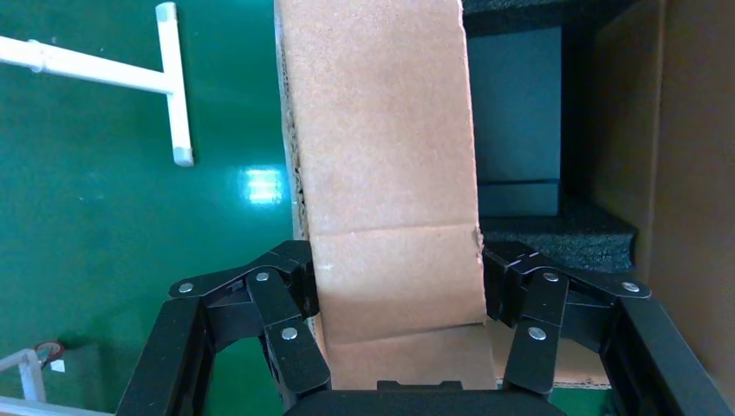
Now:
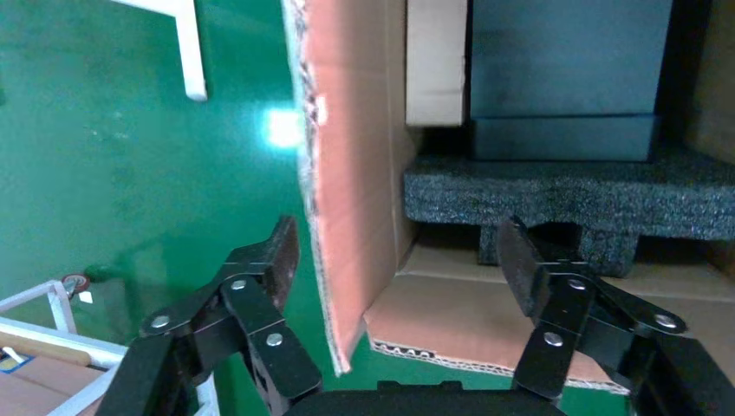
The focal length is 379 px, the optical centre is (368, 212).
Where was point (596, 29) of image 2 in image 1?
[510, 118]
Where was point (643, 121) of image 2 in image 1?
[552, 185]
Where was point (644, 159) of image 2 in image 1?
[555, 214]
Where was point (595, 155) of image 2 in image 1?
[519, 212]
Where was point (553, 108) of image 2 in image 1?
[485, 176]
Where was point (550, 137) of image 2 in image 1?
[484, 198]
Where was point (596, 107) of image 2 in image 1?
[517, 175]
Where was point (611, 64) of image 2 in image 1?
[524, 143]
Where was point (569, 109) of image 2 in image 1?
[496, 177]
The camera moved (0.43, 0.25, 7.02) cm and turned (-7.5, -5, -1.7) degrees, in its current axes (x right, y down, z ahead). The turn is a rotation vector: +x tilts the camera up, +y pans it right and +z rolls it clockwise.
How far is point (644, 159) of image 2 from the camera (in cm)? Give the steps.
Same point in image 1: (555, 214)
Lens distortion: small
Corrected for the turn = (555, 214) rotated by (7.5, 5, 1.7) degrees = (600, 169)
Disparity in x = 600 − 644 = -44 px
Pixels from centre = 600 − 368 = 232 px
Depth = (focal length × move right − pixels from centre × move ahead) ÷ disparity = (379 × 0.43 − 232 × 7.02) ÷ (-44) = (162.97 − 1628.64) ÷ (-44) = -1465.67 ÷ (-44) = 33.3 cm
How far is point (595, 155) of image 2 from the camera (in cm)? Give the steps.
Same point in image 1: (519, 212)
Lens distortion: small
Corrected for the turn = (519, 212) rotated by (7.5, 5, 1.7) degrees = (561, 166)
Disparity in x = 561 − 595 = -34 px
Pixels from centre = 561 − 368 = 193 px
Depth = (focal length × move right − pixels from centre × move ahead) ÷ disparity = (379 × 0.43 − 193 × 7.02) ÷ (-34) = (162.97 − 1354.86) ÷ (-34) = -1191.89 ÷ (-34) = 35.1 cm
